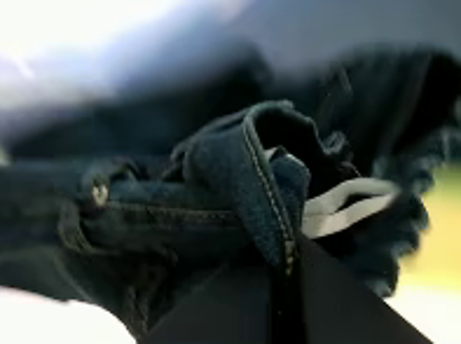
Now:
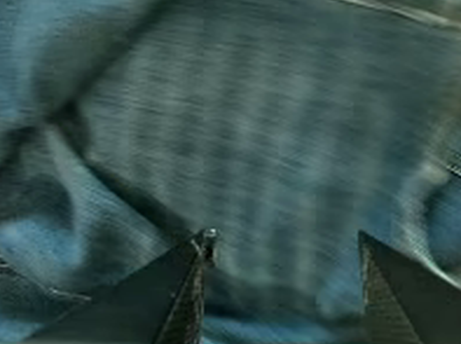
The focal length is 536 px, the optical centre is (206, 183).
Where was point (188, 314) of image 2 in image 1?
on the gripper
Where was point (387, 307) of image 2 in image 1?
on the gripper
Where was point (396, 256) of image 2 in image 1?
on the gripper
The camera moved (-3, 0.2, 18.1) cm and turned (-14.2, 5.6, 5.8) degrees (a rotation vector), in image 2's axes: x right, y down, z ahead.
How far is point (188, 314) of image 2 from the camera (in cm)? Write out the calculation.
In image 1: it moves with the camera, so can't triangulate
Estimated depth ≈ 14.1 cm
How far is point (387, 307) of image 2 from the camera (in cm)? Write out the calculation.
In image 1: it moves with the camera, so can't triangulate
Estimated depth ≈ 13.5 cm
